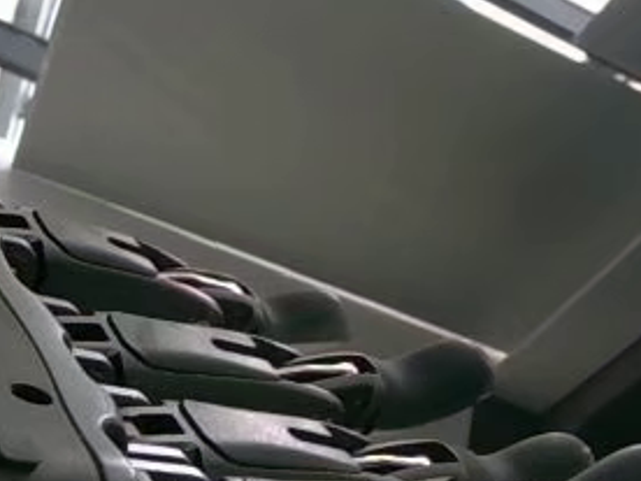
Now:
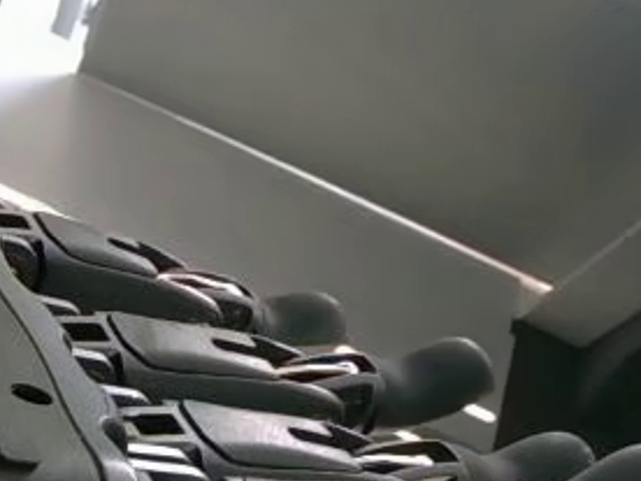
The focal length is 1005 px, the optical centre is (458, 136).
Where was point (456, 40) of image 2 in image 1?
[394, 113]
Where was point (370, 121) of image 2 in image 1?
[314, 199]
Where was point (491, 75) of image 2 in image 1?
[431, 146]
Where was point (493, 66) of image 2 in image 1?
[433, 136]
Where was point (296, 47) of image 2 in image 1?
[234, 129]
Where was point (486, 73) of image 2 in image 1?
[426, 144]
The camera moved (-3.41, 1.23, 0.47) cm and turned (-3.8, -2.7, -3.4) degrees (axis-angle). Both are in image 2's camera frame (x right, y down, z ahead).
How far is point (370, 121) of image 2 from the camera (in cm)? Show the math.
Same point in image 1: (314, 199)
Lens distortion: small
Corrected for the turn = (314, 199) rotated by (3.8, 2.7, 3.4) degrees = (361, 125)
Parallax in x = 361 - 370 = -9 px, too small to triangulate
Depth by eye ≈ 357.0 cm
